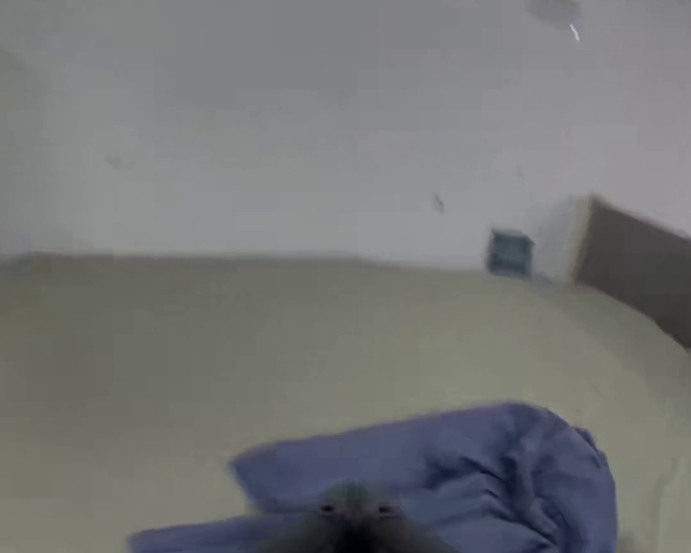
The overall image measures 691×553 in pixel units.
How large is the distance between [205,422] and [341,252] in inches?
31.50

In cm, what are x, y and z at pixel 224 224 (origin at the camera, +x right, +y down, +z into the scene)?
(-35.5, -16.2, 103.6)

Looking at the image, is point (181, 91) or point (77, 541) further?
point (181, 91)

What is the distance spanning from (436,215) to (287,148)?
0.503 meters

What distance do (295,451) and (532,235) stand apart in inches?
46.79

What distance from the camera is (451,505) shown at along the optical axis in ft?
0.912

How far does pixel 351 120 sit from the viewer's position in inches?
39.08

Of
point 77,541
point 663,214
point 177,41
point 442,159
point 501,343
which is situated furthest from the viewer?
point 663,214

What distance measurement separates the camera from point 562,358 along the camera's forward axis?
0.612 meters

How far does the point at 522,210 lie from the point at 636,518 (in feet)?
3.524

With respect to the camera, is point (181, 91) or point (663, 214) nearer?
point (181, 91)

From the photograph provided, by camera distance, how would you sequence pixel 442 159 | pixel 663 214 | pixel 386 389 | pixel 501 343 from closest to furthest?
pixel 386 389 → pixel 501 343 → pixel 442 159 → pixel 663 214

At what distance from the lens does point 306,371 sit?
50.2 cm

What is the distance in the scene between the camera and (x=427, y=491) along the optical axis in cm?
30.2

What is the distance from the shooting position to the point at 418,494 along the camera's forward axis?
0.297 meters

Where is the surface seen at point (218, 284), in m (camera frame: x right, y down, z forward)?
(-0.284, 0.011, 0.783)

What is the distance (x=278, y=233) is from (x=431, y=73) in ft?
2.182

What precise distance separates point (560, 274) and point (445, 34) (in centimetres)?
96.9

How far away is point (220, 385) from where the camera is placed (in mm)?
449

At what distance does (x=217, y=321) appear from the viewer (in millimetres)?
617

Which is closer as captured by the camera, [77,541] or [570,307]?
[77,541]

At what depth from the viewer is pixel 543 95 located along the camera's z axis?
1.029 meters

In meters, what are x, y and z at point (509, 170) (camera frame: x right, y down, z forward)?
(0.540, -0.372, 1.114)
